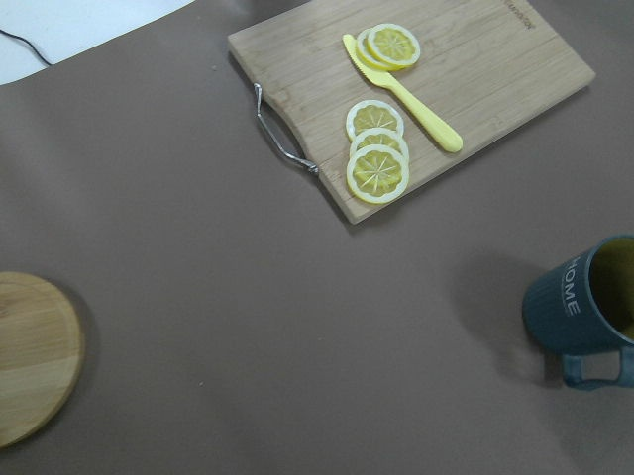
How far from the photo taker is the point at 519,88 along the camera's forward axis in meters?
0.486

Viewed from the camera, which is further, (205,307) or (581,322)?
(205,307)

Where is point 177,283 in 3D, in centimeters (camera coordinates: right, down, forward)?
(-12.0, 3.7, 39.7)

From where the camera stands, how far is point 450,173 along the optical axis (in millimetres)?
461

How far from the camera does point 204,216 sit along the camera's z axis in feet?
1.379

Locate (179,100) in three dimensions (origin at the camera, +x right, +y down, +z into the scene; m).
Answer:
(-0.138, -0.140, 0.461)

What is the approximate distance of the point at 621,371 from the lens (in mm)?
320

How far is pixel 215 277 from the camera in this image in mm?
402

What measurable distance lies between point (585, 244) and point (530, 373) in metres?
0.144

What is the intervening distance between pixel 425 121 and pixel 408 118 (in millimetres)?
17

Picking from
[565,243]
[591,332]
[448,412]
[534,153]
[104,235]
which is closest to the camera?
[591,332]

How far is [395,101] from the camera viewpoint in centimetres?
46.3

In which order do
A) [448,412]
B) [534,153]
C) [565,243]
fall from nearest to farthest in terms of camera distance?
[448,412]
[565,243]
[534,153]

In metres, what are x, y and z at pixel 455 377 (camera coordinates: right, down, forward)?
(0.117, 0.117, 0.391)

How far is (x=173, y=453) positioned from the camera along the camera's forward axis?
0.350m

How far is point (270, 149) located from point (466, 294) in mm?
229

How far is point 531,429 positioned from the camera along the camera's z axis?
0.381 meters

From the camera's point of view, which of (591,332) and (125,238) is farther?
(125,238)

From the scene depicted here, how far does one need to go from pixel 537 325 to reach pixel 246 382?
251 mm

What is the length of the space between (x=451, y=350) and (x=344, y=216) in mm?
153

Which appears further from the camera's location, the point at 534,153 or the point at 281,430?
the point at 534,153

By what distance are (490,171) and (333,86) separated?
0.181 m

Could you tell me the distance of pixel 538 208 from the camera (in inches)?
17.99
